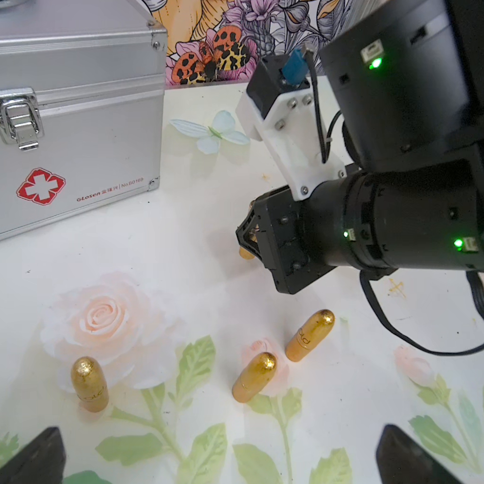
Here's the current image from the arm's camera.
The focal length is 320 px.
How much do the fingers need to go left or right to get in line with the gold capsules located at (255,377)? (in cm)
2.2 cm right.
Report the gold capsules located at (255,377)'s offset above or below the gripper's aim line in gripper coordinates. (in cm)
8.5 cm down.
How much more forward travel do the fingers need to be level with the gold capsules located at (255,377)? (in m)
0.110 m.
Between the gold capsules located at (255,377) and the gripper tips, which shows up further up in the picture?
The gold capsules located at (255,377).
